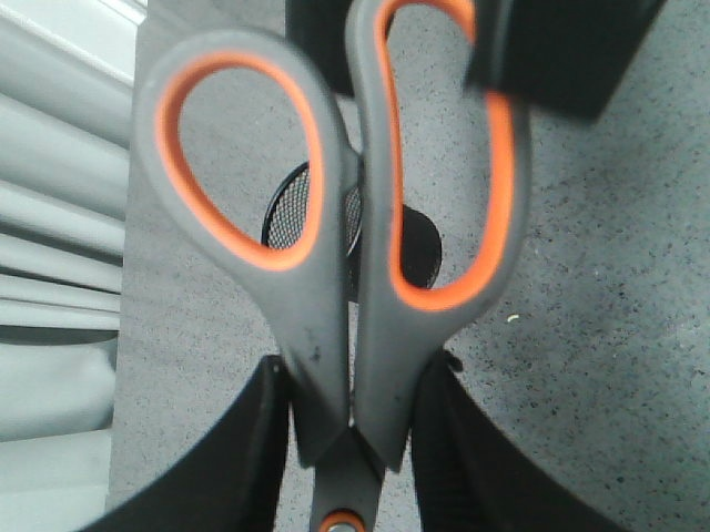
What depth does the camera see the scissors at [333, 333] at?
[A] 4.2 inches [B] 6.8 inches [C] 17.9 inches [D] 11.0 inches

[A] 4.2 inches

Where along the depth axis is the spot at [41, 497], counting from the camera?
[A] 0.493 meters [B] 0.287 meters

[A] 0.493 meters

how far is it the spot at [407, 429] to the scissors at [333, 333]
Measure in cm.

2.6 centimeters

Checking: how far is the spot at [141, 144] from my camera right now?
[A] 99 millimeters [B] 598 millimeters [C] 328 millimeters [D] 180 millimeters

[A] 99 millimeters

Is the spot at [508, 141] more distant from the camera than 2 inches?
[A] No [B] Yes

[B] Yes

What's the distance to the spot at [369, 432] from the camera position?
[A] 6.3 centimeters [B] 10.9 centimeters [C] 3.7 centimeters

[B] 10.9 centimeters

